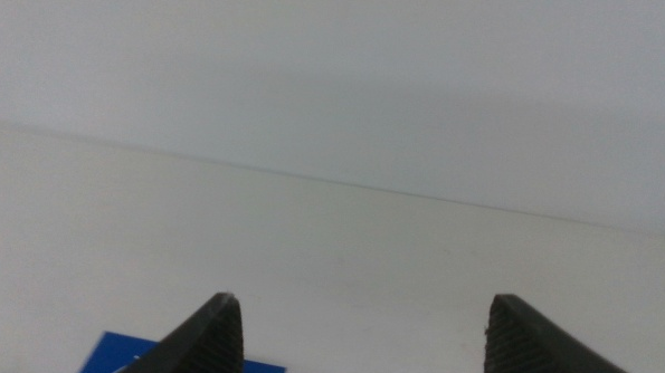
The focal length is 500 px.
<question>For point (x=230, y=335) and point (x=321, y=142), which is farther from the camera? Reply in plain English.</question>
<answer>Between point (x=230, y=335) and point (x=321, y=142), the one lying at greater depth is point (x=321, y=142).</answer>
<question>How far is point (x=306, y=225) from where the picture was taken? Use mm. Reply in plain English.</question>
<answer>In camera coordinates, point (x=306, y=225) has a depth of 644 mm.</answer>
<question>Along the viewing direction, how far away is point (x=559, y=160)? Use mm. Reply in plain English.</question>
<answer>Point (x=559, y=160) lies at roughly 599 mm from the camera.</answer>
<question>Looking at this photo, what's the depth of point (x=421, y=198)? Use mm. Reply in plain English.</question>
<answer>In camera coordinates, point (x=421, y=198) has a depth of 682 mm.</answer>
